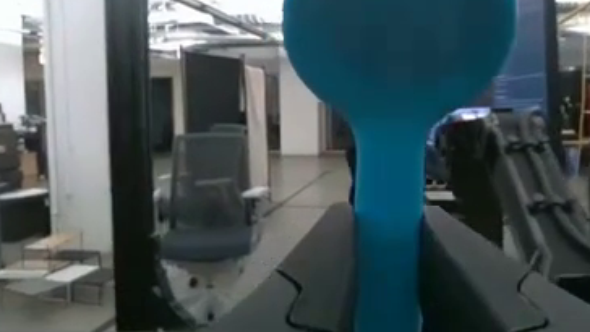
Q: Which lies at a shorter distance from the camera: the spot at pixel (577, 302) or the spot at pixel (255, 41)?
A: spot at pixel (577, 302)
Q: What is the true 3D distance from the spot at pixel (315, 28) to the spot at pixel (255, 41) (metres)?
A: 4.97
Q: I'd like the distance from the camera to the spot at pixel (193, 93). Measure in metres.
A: 3.60
Q: Would you say the spot at pixel (438, 290) lies more than 0.045 meters from where the camera is? Write 1 for yes and 0 for no.
A: 1
